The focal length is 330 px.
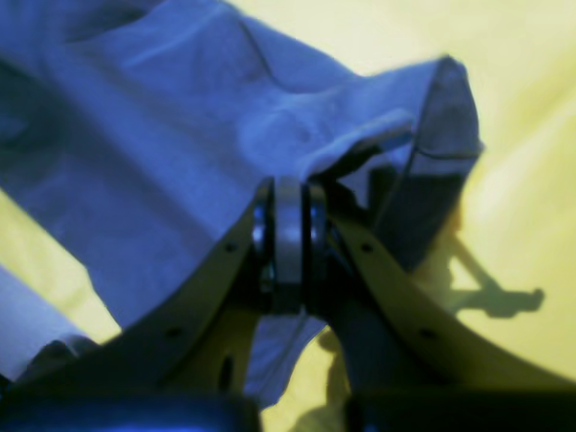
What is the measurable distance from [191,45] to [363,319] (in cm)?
16.7

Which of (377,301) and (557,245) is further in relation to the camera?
(557,245)

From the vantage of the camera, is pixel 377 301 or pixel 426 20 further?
pixel 426 20

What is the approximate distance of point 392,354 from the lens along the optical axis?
0.06m

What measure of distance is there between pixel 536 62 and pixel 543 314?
0.14m

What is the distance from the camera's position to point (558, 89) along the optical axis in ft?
0.54

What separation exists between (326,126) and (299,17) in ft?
0.21

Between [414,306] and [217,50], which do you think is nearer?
[414,306]

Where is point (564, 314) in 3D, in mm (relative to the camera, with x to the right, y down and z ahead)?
(168, 60, 193)

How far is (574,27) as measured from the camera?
15.8cm

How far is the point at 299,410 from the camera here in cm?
23.8

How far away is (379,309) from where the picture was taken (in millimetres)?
64

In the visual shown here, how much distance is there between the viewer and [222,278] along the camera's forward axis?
7.3 cm

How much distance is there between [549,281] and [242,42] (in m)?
0.22

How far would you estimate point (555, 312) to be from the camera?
193 mm

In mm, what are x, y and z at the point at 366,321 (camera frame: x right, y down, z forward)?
(17, 23, 72)

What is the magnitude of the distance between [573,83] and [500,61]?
39mm

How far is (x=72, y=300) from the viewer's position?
24.6 cm

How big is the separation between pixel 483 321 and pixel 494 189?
84 mm

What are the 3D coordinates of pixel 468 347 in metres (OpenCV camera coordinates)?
(0.030, 0.022, 0.053)

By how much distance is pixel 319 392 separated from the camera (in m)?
0.23
